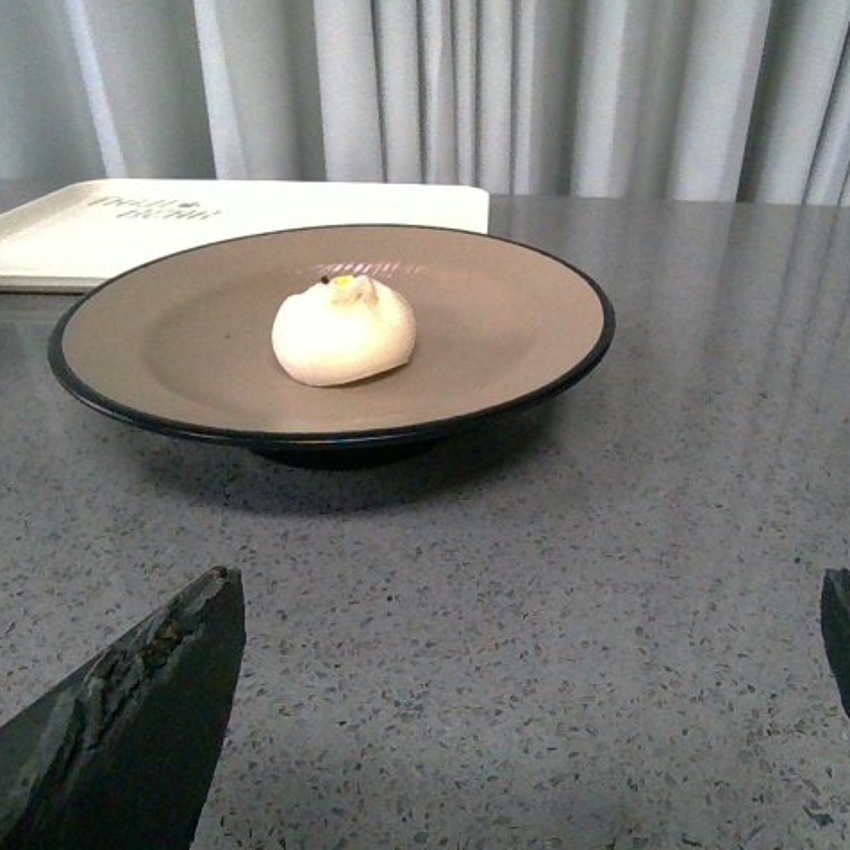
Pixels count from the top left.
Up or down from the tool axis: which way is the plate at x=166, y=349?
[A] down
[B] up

A

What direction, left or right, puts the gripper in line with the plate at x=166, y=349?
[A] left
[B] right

A

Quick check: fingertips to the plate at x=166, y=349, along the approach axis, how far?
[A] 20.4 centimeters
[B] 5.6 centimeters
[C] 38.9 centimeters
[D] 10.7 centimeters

A

